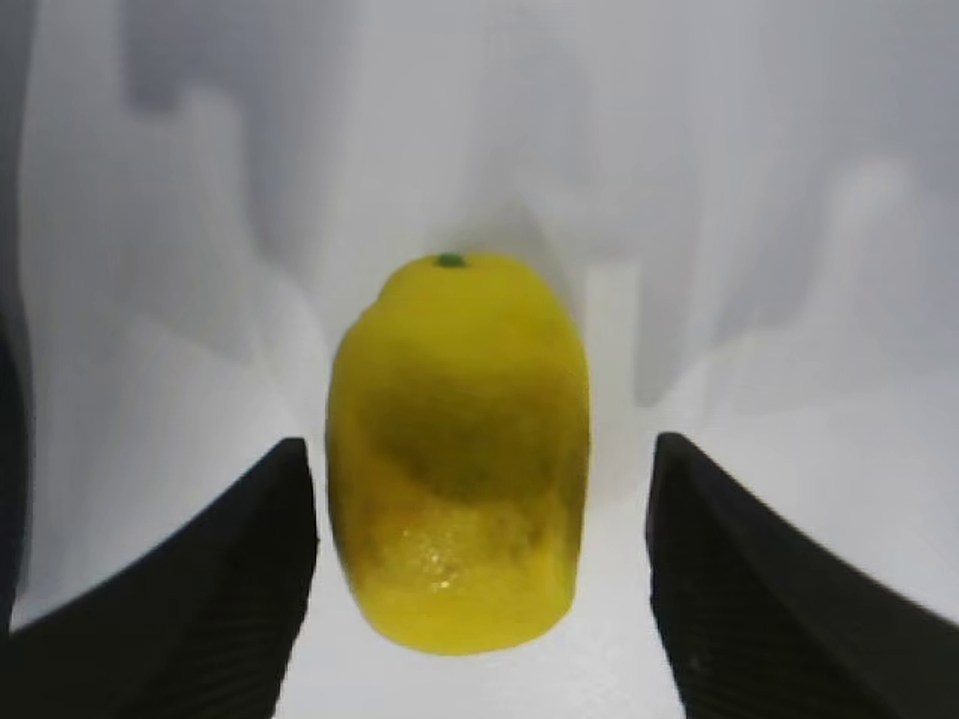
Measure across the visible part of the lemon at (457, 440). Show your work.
Actual size ≈ 6.9 cm
Opposite edges: (457, 255), (457, 655)
Size in the image = 655 - 255 = 400 px
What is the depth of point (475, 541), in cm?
11.4
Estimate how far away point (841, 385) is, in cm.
14.5
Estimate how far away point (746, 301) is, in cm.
14.3
